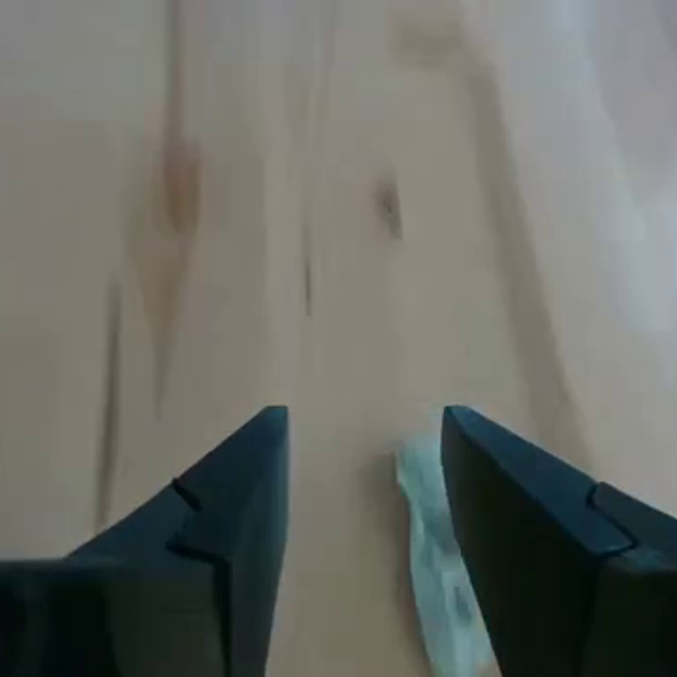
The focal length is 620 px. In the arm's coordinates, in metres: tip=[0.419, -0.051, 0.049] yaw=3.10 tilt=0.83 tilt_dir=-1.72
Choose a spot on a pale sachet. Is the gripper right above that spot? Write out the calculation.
Pale sachet: pixel (439, 563)
Going straight down, the gripper lands at: (332, 505)
Error right in the image ≈ 0.027 m
Error up in the image ≈ -0.014 m
Image right, in the arm's axes = (cos(yaw), sin(yaw)) = (cos(3.10), sin(3.10)) = (-0.999, 0.042)
Image up, in the arm's axes = (-sin(yaw), cos(yaw)) = (-0.042, -0.999)
Move = error right * image right + error up * image up = 0.027 * (-0.999, 0.042) + (-0.014) * (-0.042, -0.999) = (-0.026, 0.015) m
Goal = tip + move = (0.419, -0.051) + (-0.026, 0.015) = (0.393, -0.036) m
Length of the move = sqrt((-0.026)^2 + 0.015^2) = 0.030 m
Lined up (within 0.02 m)? 0.030 >= 0.02, so no
